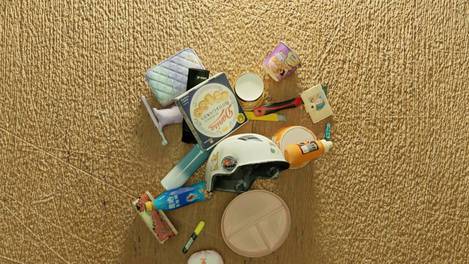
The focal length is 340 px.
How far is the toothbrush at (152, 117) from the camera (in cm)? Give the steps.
Opposite edges: (142, 95), (165, 145)
Actual span across the view ≈ 18.7 cm
Span in pixels = √((165 − 142)² + (145 − 95)²) = 55 px
Distance from the camera = focal length × actual span / span in pixels = 340 × 18.7 / 55 = 115.6 cm
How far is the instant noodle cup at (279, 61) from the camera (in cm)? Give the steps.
Opposite edges: (268, 73), (293, 51)
Actual span across the view ≈ 11.4 cm
Span in pixels = √((293 − 268)² + (73 − 51)²) = 33 px
Distance from the camera = focal length × actual span / span in pixels = 340 × 11.4 / 33 = 117.5 cm
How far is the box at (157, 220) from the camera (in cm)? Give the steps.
Opposite edges: (139, 196), (169, 238)
Actual span across the view ≈ 16.6 cm
Span in pixels = √((169 − 139)² + (238 − 196)²) = 52 px
Distance from the camera = focal length × actual span / span in pixels = 340 × 16.6 / 52 = 108.5 cm
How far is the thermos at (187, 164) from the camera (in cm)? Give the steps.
Opposite edges: (213, 146), (173, 189)
Actual span across the view ≈ 19.2 cm
Span in pixels = √((213 − 173)² + (189 − 146)²) = 59 px
Distance from the camera = focal length × actual span / span in pixels = 340 × 19.2 / 59 = 110.6 cm
